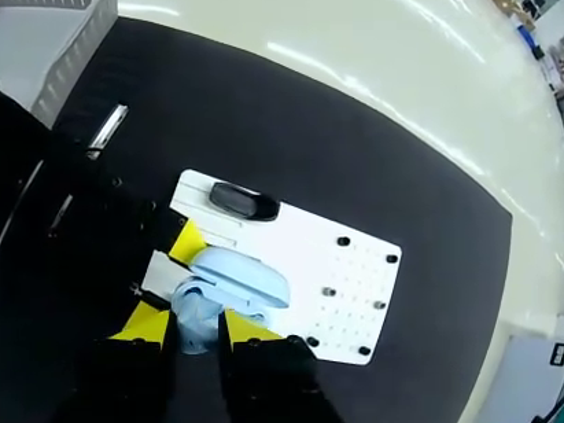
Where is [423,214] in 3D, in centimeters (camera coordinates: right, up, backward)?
(21.2, -0.5, -39.6)

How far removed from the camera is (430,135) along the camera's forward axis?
1.408 feet

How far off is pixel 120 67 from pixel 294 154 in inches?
9.47

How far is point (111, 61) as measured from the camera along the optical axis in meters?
0.28

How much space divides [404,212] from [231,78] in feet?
0.94

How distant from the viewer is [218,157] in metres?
0.31

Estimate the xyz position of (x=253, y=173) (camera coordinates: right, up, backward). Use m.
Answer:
(-0.031, 0.042, -0.318)

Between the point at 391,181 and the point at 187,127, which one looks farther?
the point at 391,181

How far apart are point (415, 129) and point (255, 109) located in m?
0.26

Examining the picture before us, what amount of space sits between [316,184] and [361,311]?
6.43 inches

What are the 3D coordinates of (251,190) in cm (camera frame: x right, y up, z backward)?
(-3.3, 2.3, -31.5)

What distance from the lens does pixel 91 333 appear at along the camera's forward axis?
0.23m

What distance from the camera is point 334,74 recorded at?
1.250 ft

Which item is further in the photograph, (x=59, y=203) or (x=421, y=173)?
(x=421, y=173)

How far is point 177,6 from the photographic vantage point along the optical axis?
0.32m

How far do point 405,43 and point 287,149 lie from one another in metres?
0.37

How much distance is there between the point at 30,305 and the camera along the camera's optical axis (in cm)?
21.4

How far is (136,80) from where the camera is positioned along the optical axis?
0.29m

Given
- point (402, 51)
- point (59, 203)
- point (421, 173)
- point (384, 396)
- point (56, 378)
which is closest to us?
point (59, 203)

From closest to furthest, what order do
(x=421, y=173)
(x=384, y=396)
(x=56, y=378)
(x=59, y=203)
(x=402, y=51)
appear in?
1. (x=59, y=203)
2. (x=56, y=378)
3. (x=384, y=396)
4. (x=421, y=173)
5. (x=402, y=51)

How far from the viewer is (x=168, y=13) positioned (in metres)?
0.32

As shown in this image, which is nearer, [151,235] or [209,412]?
[151,235]

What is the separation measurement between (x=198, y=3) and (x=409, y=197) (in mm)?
411
